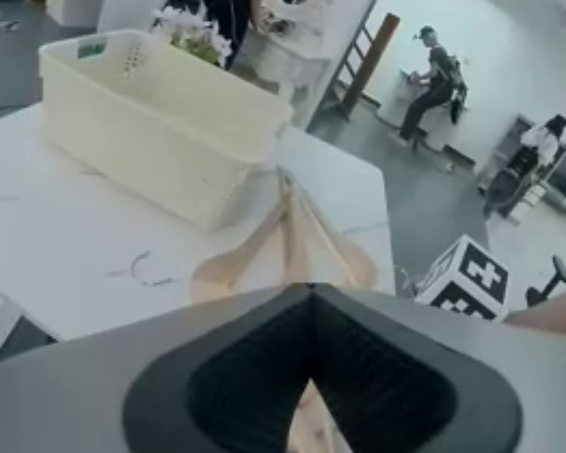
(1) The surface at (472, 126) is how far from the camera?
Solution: 367cm, roughly.
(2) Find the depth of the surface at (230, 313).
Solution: It's about 10cm away.
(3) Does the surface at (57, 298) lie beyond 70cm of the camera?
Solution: No
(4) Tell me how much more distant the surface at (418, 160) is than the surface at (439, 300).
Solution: The surface at (418, 160) is farther by 323cm.
